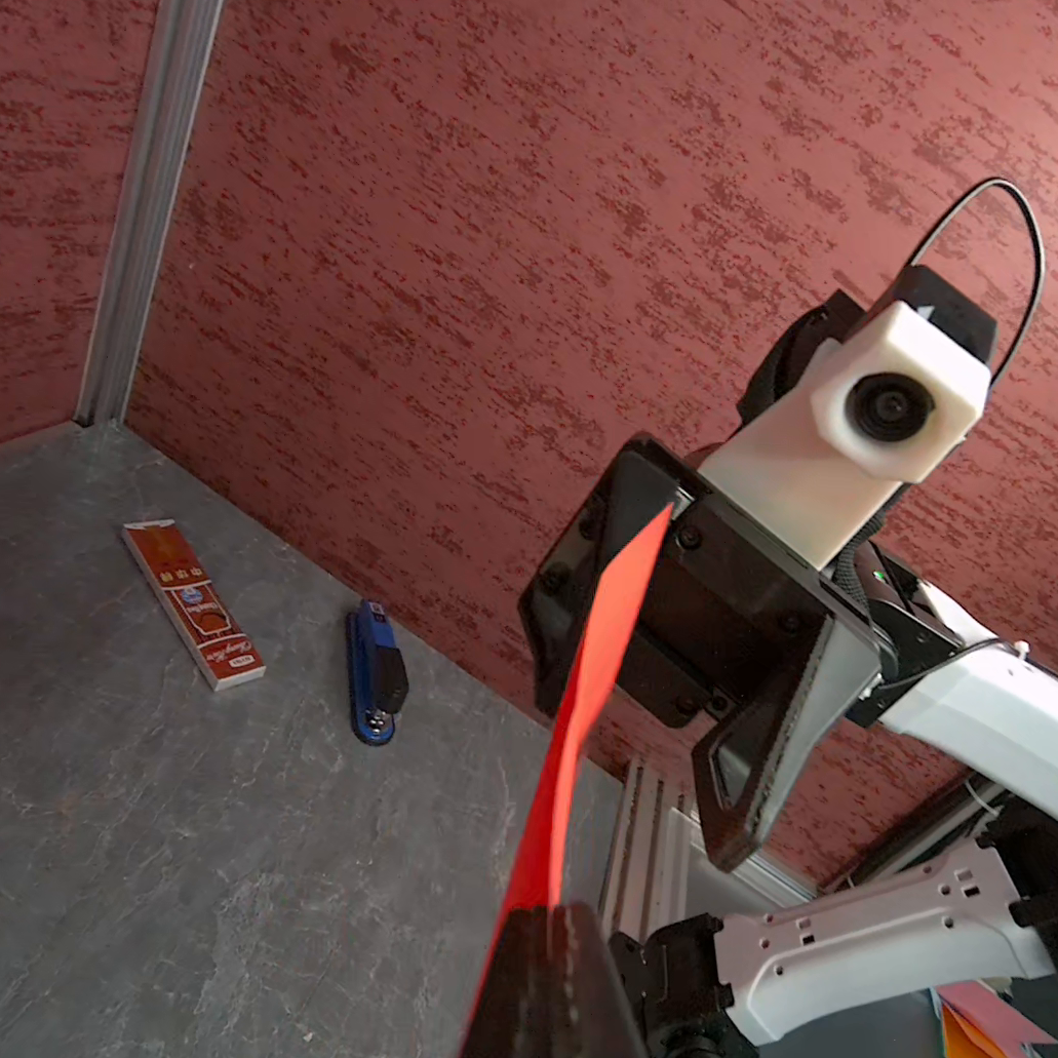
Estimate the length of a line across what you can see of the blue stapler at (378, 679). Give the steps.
Real span ≈ 14.0 cm
Edge pixels: (374, 603), (382, 744)
Span in pixels = √((382 − 374)² + (744 − 603)²) = 141 px
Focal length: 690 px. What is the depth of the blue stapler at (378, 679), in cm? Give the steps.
Distance = focal length × real span ÷ span in pixels = 690 × 14.0 ÷ 141 = 68.5 cm
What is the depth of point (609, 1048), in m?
0.068
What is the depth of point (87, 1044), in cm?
40.4
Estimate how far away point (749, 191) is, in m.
0.584
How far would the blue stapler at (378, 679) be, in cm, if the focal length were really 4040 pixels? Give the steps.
Distance = focal length × real span ÷ span in pixels = 4040 × 14.0 ÷ 141 = 401.1 cm
